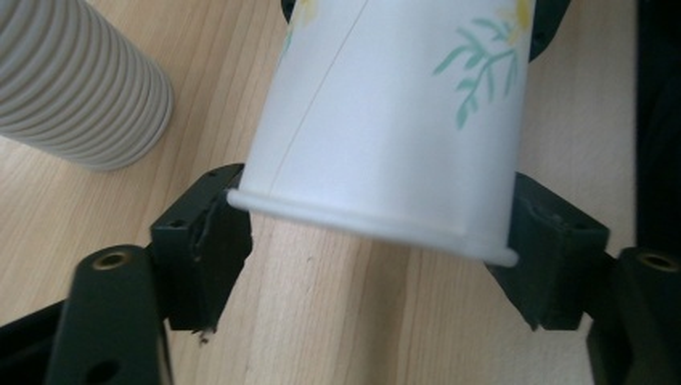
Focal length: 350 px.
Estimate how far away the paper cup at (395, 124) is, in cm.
7.5
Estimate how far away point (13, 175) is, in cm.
20.7
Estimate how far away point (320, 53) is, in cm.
7.1
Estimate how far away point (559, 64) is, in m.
0.169
